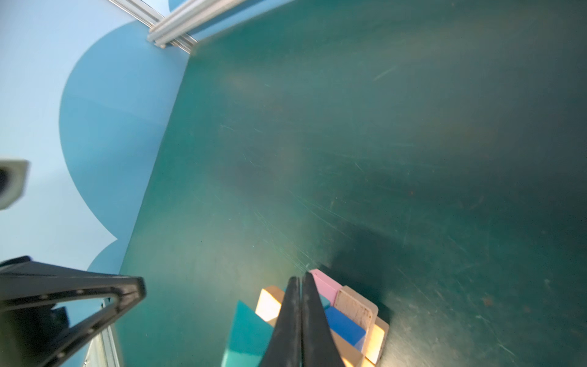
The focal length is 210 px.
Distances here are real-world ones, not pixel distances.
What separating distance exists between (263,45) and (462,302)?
403mm

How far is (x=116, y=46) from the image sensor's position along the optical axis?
495 mm

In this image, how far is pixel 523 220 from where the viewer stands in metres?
0.132

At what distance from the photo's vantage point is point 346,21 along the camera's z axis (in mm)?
260

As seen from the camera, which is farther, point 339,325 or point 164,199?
point 164,199

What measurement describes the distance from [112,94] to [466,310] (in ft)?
2.364

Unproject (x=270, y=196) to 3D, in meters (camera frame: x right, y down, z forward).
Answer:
(-0.032, 0.035, 0.272)

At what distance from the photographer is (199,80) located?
501 mm

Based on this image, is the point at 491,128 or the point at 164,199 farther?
the point at 164,199

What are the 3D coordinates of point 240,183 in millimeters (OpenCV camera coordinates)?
(-83, 21, 316)

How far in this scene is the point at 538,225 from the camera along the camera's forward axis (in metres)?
0.128

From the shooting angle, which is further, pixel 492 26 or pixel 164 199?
pixel 164 199

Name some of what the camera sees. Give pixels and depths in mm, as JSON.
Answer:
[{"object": "blue cube", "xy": [345, 326], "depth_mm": 145}]

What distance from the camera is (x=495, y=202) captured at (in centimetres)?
14.2

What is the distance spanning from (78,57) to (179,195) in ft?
1.218

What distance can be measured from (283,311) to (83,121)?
2.145 feet

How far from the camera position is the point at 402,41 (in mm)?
209

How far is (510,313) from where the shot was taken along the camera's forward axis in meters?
0.127
